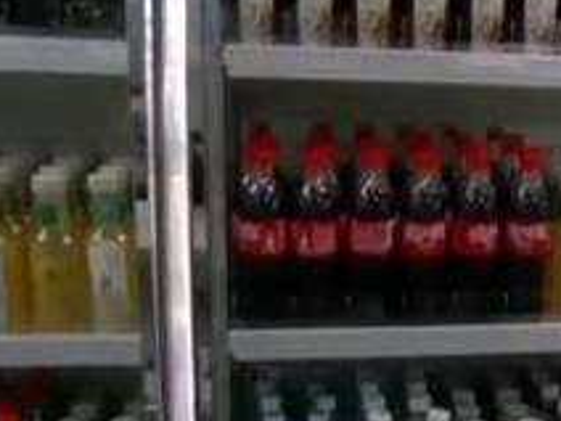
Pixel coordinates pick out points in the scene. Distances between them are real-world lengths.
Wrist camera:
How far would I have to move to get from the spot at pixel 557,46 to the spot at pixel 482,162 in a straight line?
Around 18.7 centimeters
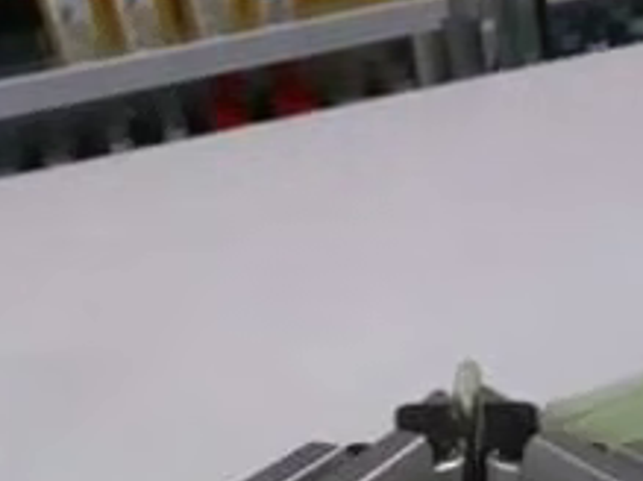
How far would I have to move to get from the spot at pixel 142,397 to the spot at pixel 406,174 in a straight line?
Around 17.9 centimeters
